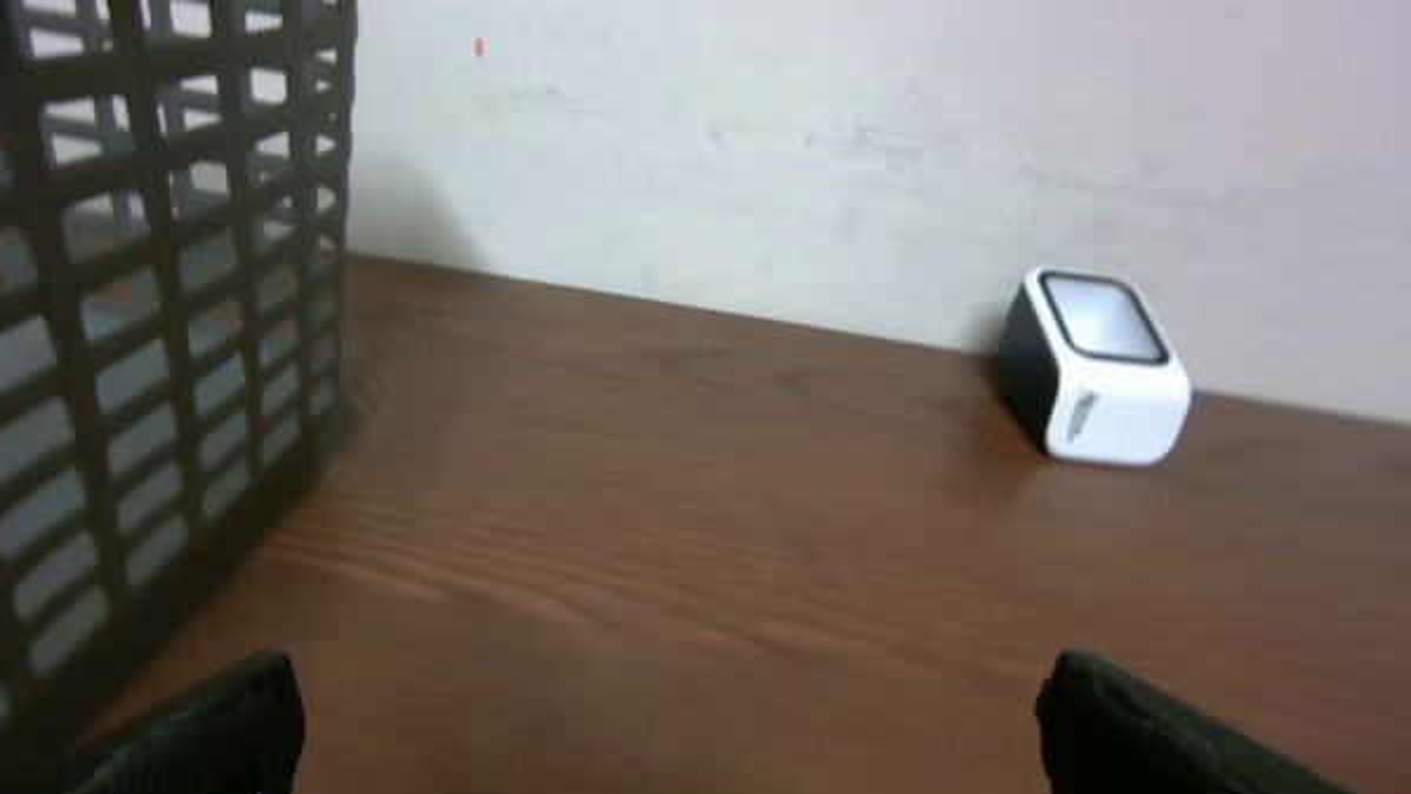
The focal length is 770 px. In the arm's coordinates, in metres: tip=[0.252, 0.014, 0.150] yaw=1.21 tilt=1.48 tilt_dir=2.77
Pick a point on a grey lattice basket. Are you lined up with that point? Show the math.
Grey lattice basket: at (128, 128)
Where the gripper would land if it went straight down: below the image
Error right in the image ≈ -0.145 m
Error up in the image ≈ 0.145 m
Image right, in the arm's axes = (cos(yaw), sin(yaw)) = (cos(1.21), sin(1.21)) = (0.353, 0.936)
Image up, in the arm's axes = (-sin(yaw), cos(yaw)) = (-0.936, 0.353)
Move = error right × image right + error up × image up = -0.145 × (0.353, 0.936) + 0.145 × (-0.936, 0.353) = (-0.187, -0.085) m
Target = tip + move = (0.252, 0.014) + (-0.187, -0.085) = (0.065, -0.071) m
Length of the move = √((-0.187)² + (-0.085)²) = 0.205 m
Lined up (within 0.02 m)? 0.205 ≥ 0.02, so no
